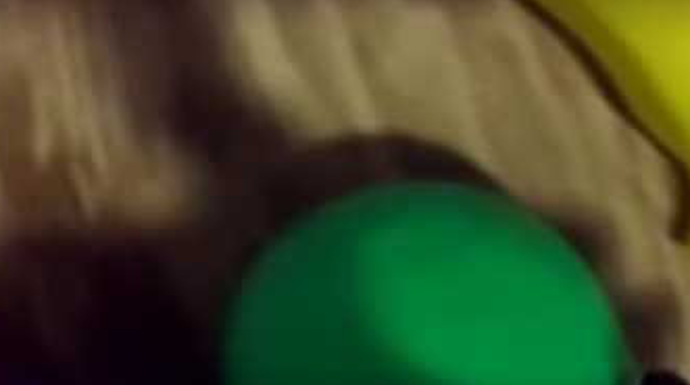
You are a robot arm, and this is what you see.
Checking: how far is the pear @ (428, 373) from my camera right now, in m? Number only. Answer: 0.113
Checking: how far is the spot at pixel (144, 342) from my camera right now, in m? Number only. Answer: 0.172
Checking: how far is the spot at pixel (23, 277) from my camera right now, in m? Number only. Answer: 0.168
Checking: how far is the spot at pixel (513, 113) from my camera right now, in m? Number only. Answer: 0.162
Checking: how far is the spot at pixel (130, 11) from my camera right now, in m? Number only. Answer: 0.156
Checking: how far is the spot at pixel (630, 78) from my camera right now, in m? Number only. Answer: 0.138
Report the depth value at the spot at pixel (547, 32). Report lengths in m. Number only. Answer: 0.158
